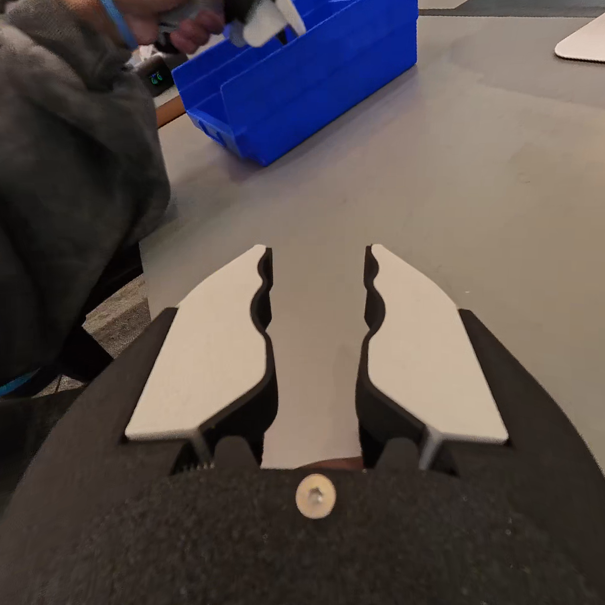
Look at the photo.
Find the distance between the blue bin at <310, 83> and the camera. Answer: 35.1 centimetres
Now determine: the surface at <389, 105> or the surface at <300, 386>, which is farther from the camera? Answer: The surface at <389, 105>
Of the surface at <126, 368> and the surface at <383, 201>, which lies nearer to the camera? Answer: The surface at <126, 368>
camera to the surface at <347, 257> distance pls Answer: 25.7 centimetres
